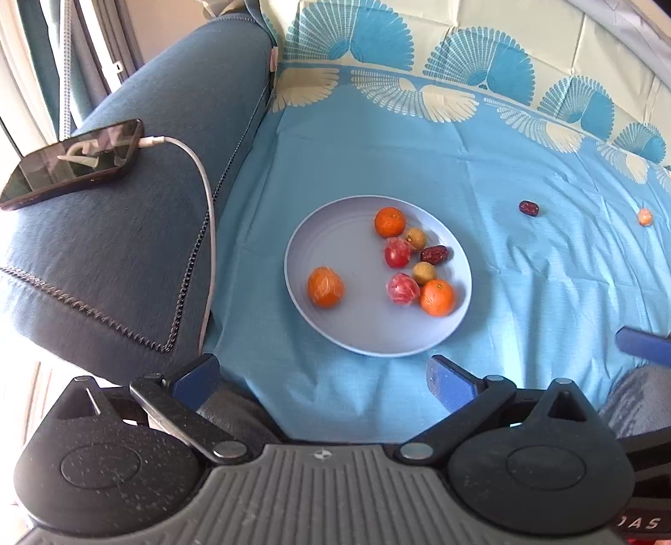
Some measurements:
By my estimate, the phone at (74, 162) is 20 centimetres from the camera.
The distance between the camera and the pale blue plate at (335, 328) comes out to 30 centimetres.
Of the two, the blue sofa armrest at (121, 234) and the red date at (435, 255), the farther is the red date.
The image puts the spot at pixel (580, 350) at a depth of 30 centimetres.
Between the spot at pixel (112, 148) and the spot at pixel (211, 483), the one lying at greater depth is the spot at pixel (112, 148).
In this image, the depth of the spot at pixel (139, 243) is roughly 22 centimetres.
